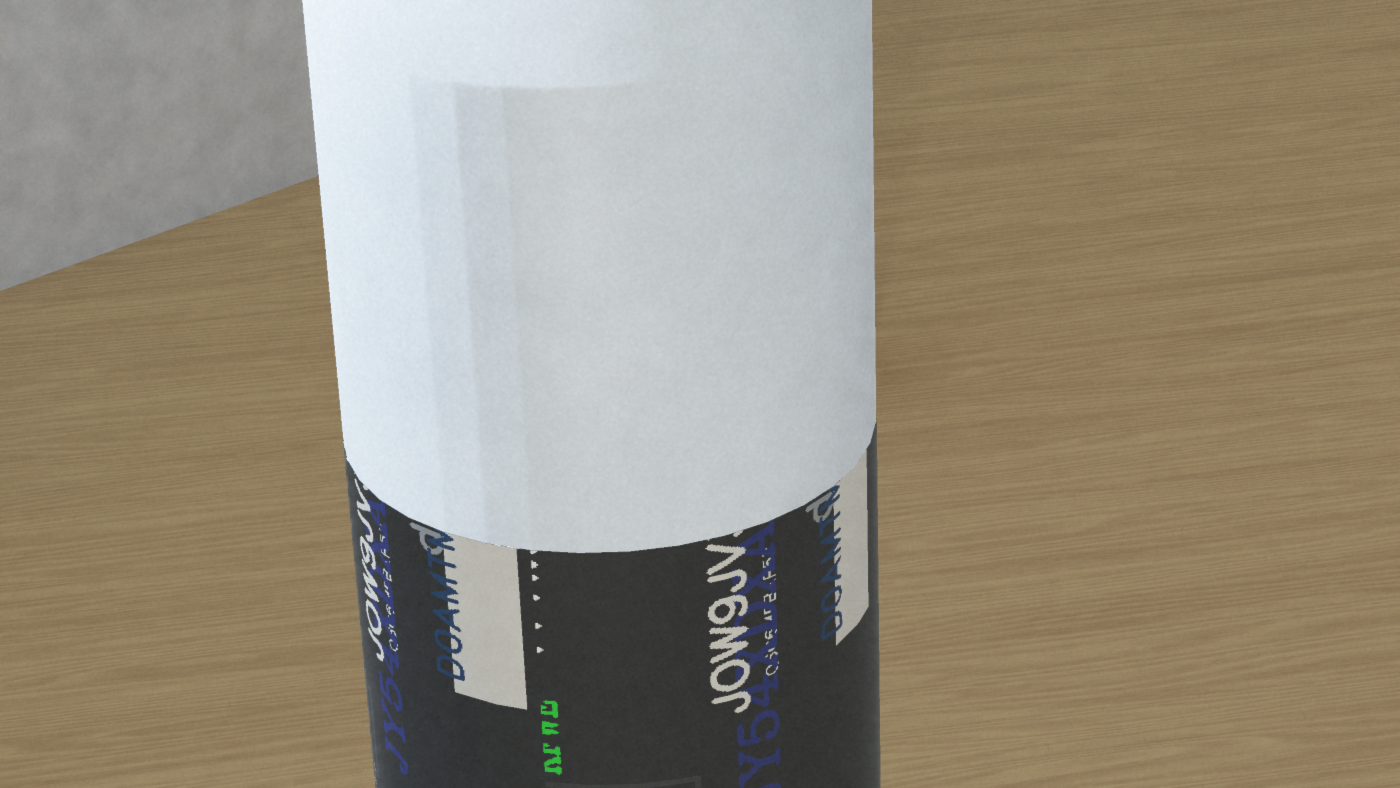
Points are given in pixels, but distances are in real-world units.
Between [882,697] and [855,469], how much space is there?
2835 mm

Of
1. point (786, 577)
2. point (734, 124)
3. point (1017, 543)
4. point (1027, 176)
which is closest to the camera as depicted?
point (734, 124)

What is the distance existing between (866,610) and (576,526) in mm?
64

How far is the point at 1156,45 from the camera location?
15.846 ft

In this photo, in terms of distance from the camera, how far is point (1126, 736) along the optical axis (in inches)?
129.54

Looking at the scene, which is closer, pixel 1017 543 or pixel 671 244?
pixel 671 244

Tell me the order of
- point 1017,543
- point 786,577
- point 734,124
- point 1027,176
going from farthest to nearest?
point 1027,176 > point 1017,543 > point 786,577 > point 734,124

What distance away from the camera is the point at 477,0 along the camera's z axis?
1.620 feet

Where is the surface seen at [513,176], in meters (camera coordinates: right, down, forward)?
(-0.027, -0.032, 0.499)

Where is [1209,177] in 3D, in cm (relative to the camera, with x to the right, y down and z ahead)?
(65.9, -28.0, 442.7)

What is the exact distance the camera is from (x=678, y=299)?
0.509 m

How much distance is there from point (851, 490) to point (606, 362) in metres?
0.057

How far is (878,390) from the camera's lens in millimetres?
3937

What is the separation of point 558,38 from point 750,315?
5.4 centimetres

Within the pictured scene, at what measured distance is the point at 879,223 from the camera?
14.229 ft

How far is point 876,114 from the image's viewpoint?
4646 mm

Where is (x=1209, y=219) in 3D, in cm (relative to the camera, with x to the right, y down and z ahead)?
(64.2, -22.0, 431.5)

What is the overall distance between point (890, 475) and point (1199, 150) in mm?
961

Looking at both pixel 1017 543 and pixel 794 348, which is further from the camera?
pixel 1017 543

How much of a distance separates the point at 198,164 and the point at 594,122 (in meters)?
3.953

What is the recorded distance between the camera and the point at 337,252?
532 millimetres

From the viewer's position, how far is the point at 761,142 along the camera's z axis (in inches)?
19.86

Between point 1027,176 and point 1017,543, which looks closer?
point 1017,543
